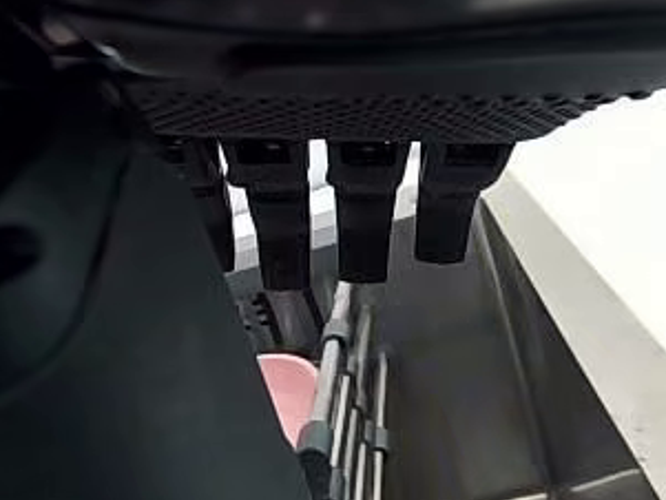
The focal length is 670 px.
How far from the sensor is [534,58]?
6.4cm

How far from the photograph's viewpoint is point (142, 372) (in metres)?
0.063

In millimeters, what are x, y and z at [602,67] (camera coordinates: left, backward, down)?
(-28, -65, -19)

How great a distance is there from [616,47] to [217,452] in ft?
0.185

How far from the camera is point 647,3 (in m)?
0.059

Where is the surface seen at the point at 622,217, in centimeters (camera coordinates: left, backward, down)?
(-14.1, -31.8, -1.6)

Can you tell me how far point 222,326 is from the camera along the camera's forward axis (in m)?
0.072

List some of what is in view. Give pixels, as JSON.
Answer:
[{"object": "plate", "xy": [288, 394]}]

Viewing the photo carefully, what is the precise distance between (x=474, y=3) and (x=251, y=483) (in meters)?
0.054

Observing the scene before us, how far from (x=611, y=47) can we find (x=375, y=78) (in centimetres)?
2.4

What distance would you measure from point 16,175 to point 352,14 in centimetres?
3.1

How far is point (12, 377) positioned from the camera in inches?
2.19

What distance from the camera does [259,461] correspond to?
7.6 cm

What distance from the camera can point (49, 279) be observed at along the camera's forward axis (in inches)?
2.16

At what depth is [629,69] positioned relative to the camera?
66 millimetres
